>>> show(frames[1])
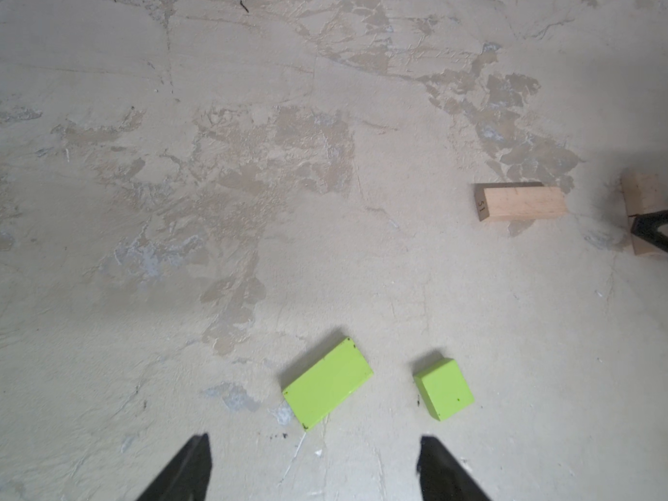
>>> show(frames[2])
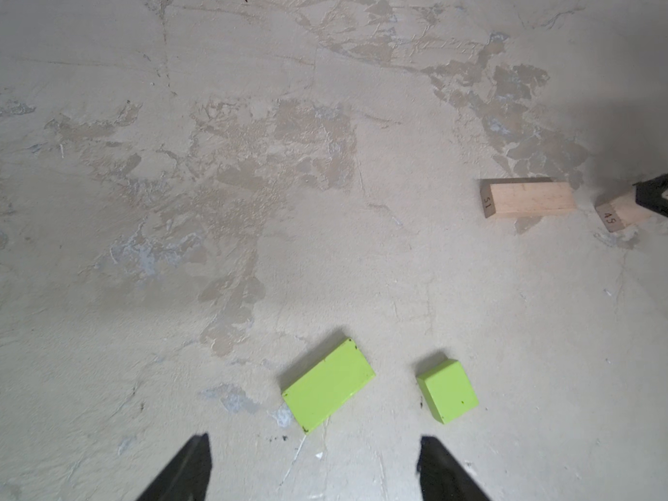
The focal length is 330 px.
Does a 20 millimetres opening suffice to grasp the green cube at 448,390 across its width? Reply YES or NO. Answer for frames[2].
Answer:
NO
